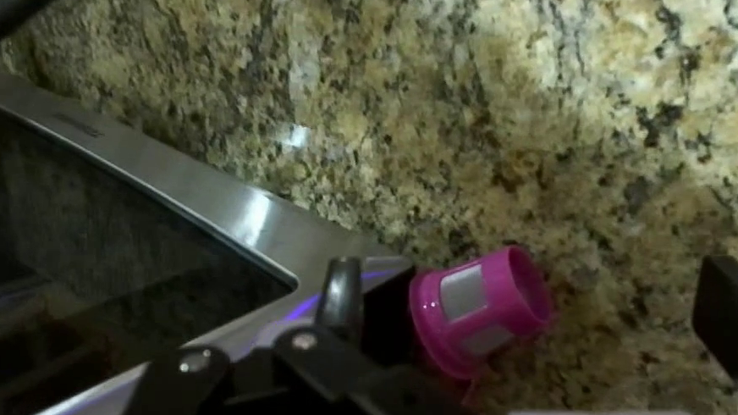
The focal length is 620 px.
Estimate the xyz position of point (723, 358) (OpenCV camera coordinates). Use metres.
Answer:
(0.084, 0.036, 0.140)

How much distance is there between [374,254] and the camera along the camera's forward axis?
279 millimetres

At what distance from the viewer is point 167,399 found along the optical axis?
100 millimetres

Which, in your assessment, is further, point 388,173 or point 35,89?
point 35,89

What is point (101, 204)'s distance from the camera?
301 mm

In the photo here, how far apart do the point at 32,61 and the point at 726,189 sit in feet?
1.627

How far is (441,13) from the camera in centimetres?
27.1

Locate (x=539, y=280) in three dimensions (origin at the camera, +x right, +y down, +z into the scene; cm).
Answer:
(7.4, 3.2, 26.3)

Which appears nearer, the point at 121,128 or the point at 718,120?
the point at 718,120

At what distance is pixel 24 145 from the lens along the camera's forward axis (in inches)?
14.40

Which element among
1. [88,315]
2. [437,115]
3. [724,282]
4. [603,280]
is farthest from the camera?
[437,115]

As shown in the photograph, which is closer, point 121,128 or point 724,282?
point 724,282

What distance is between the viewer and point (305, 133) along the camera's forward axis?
340 millimetres

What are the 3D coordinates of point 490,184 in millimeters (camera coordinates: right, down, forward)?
(55, -10, 274)

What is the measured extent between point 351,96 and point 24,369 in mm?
186

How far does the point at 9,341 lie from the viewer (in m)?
0.202

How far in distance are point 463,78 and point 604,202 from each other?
0.081 metres

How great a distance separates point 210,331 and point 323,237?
0.294 feet

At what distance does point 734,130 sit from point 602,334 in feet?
0.324

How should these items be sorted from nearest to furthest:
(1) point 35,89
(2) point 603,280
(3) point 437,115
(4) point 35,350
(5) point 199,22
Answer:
(4) point 35,350
(2) point 603,280
(3) point 437,115
(5) point 199,22
(1) point 35,89

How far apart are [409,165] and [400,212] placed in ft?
0.082

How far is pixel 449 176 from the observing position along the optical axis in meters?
0.287

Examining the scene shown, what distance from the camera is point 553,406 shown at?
0.281 meters
